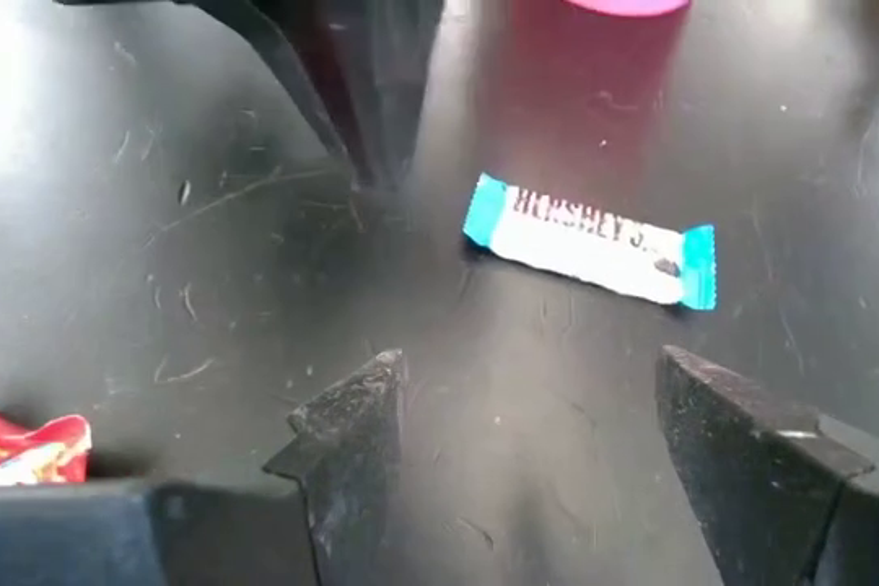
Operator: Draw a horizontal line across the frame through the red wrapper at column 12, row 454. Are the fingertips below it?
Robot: No.
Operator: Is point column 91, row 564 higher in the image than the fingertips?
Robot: No.
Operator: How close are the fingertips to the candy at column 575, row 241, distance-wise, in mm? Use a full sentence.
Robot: The gap from the gripper tips to the candy at column 575, row 241 is around 106 mm.
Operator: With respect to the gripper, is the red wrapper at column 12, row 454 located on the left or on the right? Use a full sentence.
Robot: Measured against the claw, the red wrapper at column 12, row 454 lies left.
